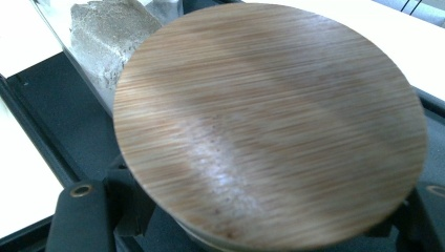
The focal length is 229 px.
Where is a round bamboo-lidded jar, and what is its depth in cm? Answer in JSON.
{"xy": [270, 123], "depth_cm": 4.3}
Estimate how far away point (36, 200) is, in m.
0.128
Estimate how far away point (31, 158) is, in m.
0.142
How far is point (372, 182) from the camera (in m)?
0.038
